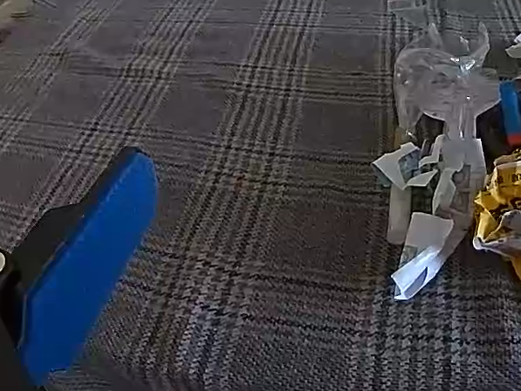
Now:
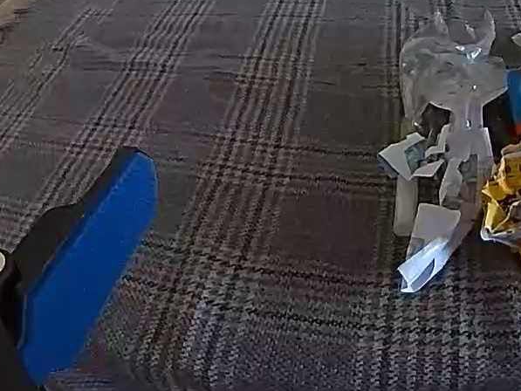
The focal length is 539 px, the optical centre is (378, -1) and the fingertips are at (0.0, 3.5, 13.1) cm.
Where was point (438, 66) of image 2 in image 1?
[432, 77]
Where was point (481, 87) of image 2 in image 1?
[474, 98]
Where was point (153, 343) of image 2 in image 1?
[148, 346]
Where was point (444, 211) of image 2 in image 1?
[437, 220]
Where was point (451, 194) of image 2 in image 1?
[444, 203]
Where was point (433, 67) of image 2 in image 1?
[427, 78]
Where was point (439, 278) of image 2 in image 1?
[432, 286]
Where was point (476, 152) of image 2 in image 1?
[469, 162]
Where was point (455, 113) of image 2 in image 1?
[449, 123]
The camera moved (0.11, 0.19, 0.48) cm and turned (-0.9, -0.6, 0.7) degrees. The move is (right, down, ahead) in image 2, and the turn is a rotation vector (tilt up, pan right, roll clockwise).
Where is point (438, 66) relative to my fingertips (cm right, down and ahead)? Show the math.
In image 1: (432, 77)
Lens distortion: small
Corrected for the turn = (432, 77) rotated by (0.9, 0.6, -0.7) degrees = (438, 68)
Parallax in y = 68 - 66 = 2 px, too small to triangulate
Depth by eye ≈ 34.6 cm
Right of the camera = (x - centre x) · depth / focal length = (438 - 378) · 34.6 / 539 = 3.9 cm
Down from the camera = (y - centre y) · depth / focal length = (66 - (-1)) · 34.6 / 539 = 4.3 cm
From the fingertips = (right, down, depth) - fingertips = (3.9, 4.3, 34.6) - (0.0, 3.5, 13.1) = (3.9, 0.8, 21.5) cm
Would the fingertips close on that exact spot? no
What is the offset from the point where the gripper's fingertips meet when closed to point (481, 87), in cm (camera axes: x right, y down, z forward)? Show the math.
In image 1: (474, 98)
Lens distortion: small
Corrected for the turn = (474, 98) rotated by (0.9, 0.6, -0.7) degrees = (481, 88)
Parallax in y = 88 - 87 = 1 px, too small to triangulate
Depth by eye ≈ 33.9 cm
Right of the camera ≈ 6.6 cm
Down from the camera ≈ 5.7 cm
From the fingertips = (right, down, depth) - fingertips = (6.6, 5.7, 33.9) - (0.0, 3.5, 13.1) = (6.6, 2.2, 20.8) cm
Would the fingertips close on that exact spot? no
